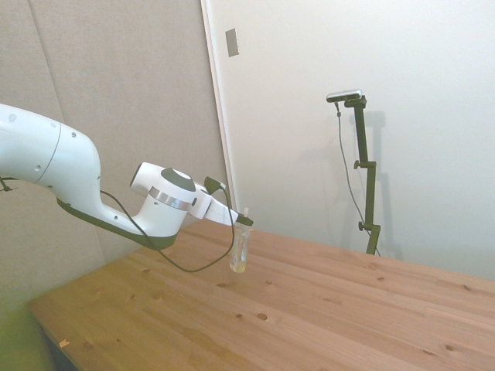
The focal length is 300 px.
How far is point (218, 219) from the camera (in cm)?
74.2
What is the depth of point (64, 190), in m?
0.496
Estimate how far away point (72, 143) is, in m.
0.477
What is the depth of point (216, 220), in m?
0.741
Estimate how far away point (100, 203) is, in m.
0.547
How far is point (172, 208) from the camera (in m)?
0.648
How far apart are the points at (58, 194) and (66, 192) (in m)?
0.019
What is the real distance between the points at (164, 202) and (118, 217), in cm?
9.5
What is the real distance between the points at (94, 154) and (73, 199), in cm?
8.6
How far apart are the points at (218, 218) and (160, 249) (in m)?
0.154
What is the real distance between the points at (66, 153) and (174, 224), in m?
0.264
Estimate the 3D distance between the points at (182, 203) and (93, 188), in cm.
19.0
